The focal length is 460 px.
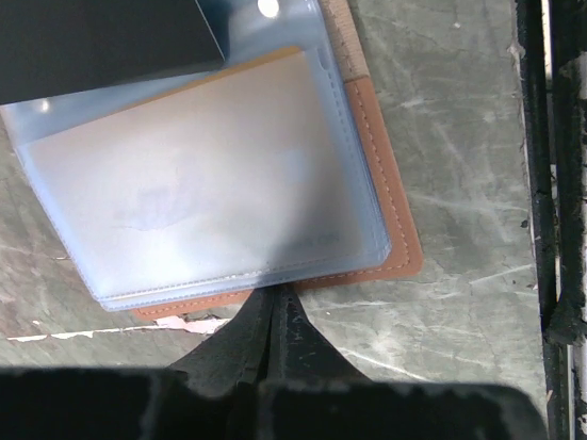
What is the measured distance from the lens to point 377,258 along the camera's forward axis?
0.416ft

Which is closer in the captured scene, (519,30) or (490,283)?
(519,30)

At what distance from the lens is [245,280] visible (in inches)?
5.37

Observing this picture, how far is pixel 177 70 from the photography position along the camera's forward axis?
10.7 centimetres

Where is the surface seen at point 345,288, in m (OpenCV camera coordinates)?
(0.017, 0.022, 0.146)

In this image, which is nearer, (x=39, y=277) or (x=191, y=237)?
(x=191, y=237)

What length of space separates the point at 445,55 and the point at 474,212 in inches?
1.64

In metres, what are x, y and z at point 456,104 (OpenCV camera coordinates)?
(0.038, -0.027, 0.109)

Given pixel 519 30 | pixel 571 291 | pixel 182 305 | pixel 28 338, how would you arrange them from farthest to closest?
1. pixel 28 338
2. pixel 182 305
3. pixel 571 291
4. pixel 519 30

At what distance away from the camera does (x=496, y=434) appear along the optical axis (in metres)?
0.031

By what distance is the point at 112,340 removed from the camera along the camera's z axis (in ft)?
0.622

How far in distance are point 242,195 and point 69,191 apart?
0.051 meters

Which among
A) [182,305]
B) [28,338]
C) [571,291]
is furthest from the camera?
[28,338]

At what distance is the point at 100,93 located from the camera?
11.6 centimetres

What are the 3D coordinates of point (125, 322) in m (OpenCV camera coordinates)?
(-0.067, 0.041, 0.181)

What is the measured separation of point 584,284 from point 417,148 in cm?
6.1

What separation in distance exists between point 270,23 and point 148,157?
0.152 feet

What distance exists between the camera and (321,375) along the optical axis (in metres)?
0.074

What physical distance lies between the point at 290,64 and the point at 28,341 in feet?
0.585

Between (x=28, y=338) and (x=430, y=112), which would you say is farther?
(x=28, y=338)

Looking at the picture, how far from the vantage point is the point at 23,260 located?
0.575 ft

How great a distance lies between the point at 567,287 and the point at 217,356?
0.330 feet

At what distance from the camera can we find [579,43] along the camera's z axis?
96 millimetres
